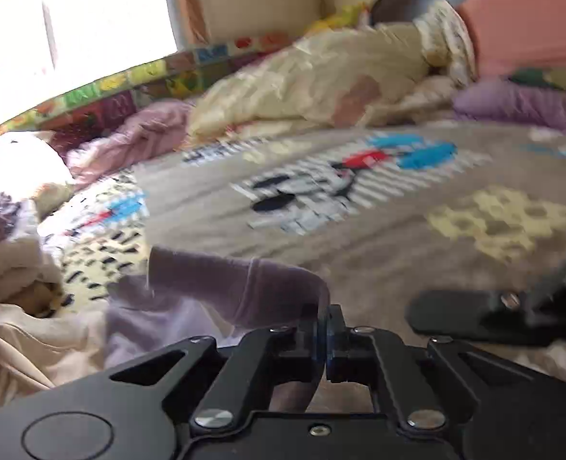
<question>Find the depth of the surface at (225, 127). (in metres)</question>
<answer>About 1.135 m from the camera.</answer>
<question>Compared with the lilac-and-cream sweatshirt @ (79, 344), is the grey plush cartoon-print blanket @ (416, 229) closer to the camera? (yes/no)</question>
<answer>No</answer>
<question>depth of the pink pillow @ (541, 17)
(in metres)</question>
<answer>Roughly 0.657 m from the viewpoint.</answer>
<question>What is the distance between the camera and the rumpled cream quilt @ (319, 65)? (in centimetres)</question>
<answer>The depth is 95.1 cm.</answer>
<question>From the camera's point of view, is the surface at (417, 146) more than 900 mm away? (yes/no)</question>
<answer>No</answer>
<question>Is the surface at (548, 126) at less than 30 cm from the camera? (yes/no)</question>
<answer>No</answer>
